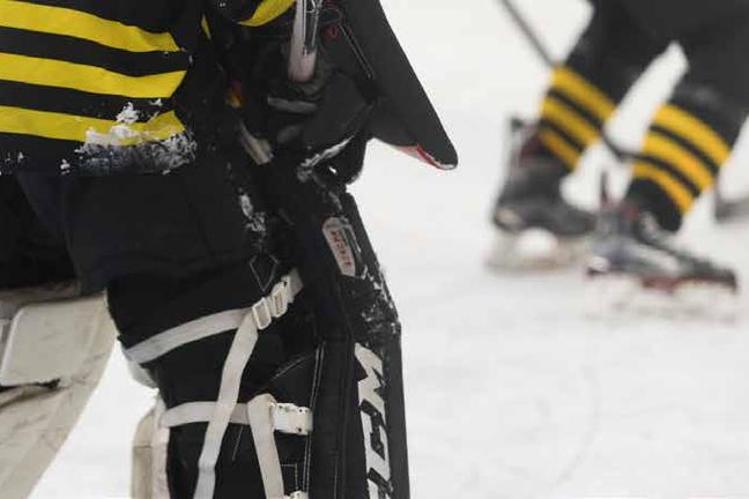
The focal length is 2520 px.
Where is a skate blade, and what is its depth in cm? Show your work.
Position in the image: (659, 299)
Opposite edges: (585, 295), (739, 304)
Apparent size = sqrt((739 - 585)^2 + (304 - 295)^2) = 154 px
Real size: about 30.1 cm
Distance = focal length * real size / apparent size = 2520 * 30.1 / 154 = 492.5 cm
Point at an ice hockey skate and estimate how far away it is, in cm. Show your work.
Position in the image: (653, 269)
Opposite edges: (592, 243), (733, 305)
Apparent size = sqrt((733 - 592)^2 + (305 - 243)^2) = 154 px
Real size: about 30.2 cm
Distance = focal length * real size / apparent size = 2520 * 30.2 / 154 = 494.2 cm
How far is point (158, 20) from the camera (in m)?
2.826
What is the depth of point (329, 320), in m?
2.978
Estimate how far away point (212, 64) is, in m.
2.919
